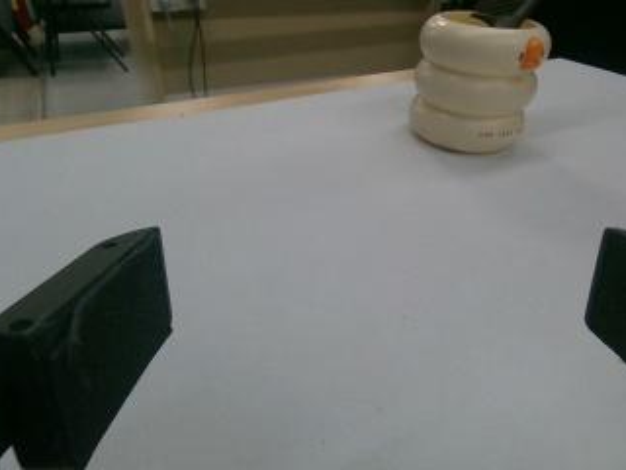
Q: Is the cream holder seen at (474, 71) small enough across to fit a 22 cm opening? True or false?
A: true
